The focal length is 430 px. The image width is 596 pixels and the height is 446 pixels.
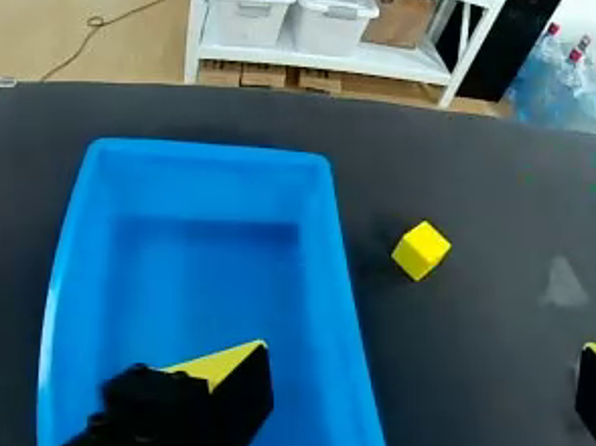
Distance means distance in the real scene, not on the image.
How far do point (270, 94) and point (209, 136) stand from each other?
93 mm

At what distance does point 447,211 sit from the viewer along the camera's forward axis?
38.6 centimetres

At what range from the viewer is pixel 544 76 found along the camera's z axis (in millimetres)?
1627

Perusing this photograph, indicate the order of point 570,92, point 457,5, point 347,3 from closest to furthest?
point 347,3, point 570,92, point 457,5

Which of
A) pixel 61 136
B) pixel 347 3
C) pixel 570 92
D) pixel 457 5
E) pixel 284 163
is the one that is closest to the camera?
pixel 284 163

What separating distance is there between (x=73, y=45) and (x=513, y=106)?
6.833 ft

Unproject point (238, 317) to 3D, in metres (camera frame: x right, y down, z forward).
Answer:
(-0.043, 0.064, 0.288)

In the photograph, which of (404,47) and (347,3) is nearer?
(347,3)

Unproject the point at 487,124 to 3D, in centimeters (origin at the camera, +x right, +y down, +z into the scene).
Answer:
(23.8, -12.6, 49.4)

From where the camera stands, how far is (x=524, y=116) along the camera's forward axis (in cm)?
178.5

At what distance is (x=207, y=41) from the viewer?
1.470 m

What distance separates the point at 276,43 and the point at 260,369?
5.186 feet

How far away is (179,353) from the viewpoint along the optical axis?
0.265 metres

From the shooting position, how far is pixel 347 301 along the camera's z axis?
0.775ft

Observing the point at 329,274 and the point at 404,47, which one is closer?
the point at 329,274

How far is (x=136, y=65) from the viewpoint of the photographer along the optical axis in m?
1.537

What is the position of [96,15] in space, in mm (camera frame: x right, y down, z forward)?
(-1026, -915, 1695)

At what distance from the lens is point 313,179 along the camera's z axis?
30.0 centimetres

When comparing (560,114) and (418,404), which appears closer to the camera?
(418,404)

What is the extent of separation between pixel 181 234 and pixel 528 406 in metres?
0.295

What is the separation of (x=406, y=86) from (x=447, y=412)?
174.6cm

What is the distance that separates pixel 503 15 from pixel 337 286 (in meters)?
1.759

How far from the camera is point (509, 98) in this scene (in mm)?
1866
